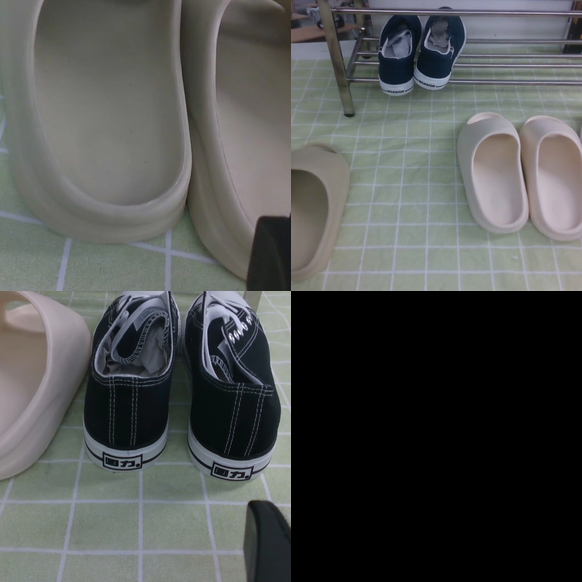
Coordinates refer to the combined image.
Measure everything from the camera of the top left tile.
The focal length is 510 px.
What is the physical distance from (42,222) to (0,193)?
2.6 centimetres

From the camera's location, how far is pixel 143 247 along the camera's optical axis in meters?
0.244

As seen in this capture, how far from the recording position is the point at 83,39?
317 mm

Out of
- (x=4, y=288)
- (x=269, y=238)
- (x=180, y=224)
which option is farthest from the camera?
(x=180, y=224)

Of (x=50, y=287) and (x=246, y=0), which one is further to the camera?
(x=246, y=0)

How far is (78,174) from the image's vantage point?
0.238 metres

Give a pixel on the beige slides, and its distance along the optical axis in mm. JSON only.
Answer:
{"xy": [178, 90], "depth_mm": 269}

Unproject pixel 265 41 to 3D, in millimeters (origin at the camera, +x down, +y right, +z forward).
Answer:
(-69, 79, 346)

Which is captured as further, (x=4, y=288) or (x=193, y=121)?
(x=193, y=121)

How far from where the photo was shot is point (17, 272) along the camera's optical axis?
217 mm

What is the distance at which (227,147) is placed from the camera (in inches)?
10.84

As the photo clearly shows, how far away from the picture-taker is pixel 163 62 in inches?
11.33

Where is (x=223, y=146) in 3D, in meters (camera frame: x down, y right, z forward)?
(0.000, 0.041, 0.275)

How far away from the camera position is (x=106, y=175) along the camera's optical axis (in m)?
0.243

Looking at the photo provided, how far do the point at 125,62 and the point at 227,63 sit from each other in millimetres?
70

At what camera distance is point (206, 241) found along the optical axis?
24.7 centimetres

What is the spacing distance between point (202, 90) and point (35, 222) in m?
0.110

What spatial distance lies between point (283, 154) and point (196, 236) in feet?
0.229
